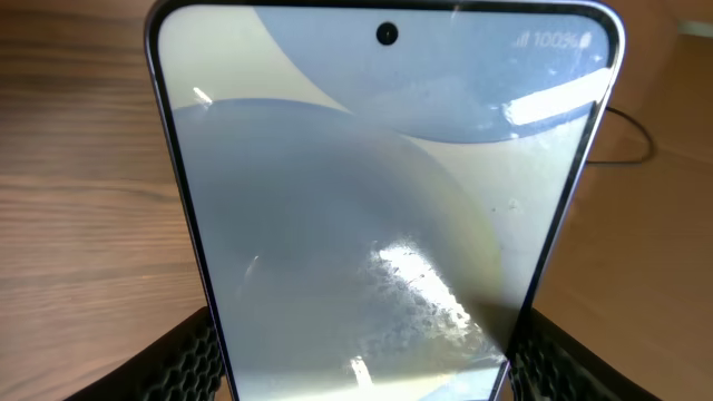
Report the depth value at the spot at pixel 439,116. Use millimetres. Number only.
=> 64
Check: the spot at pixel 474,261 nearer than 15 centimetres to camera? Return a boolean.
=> true
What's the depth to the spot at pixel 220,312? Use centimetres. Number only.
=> 8.4
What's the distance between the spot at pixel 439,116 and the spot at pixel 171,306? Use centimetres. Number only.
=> 32.5
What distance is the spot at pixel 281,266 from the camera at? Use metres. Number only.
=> 0.077
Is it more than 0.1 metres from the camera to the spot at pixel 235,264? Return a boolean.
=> false
